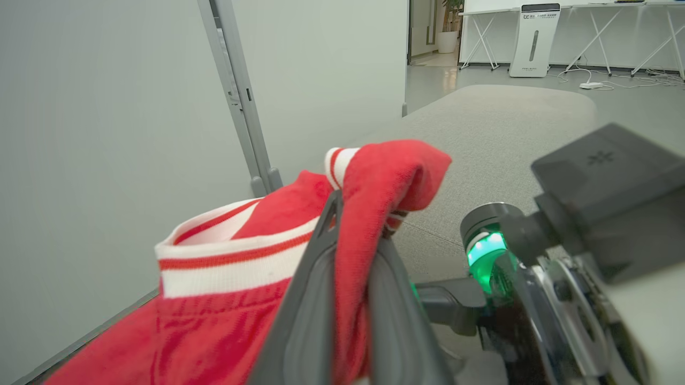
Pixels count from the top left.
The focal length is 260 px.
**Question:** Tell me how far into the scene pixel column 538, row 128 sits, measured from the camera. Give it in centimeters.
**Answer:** Looks like 65 centimeters.

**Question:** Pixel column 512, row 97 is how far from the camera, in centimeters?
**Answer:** It's about 90 centimeters away.

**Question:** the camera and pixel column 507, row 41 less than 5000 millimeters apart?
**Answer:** Yes

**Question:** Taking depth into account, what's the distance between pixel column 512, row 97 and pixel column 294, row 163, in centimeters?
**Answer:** Around 81 centimeters.

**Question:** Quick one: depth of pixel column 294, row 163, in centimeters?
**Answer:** Maybe 95 centimeters.

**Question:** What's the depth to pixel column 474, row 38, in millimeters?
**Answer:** Close to 3412 millimeters.

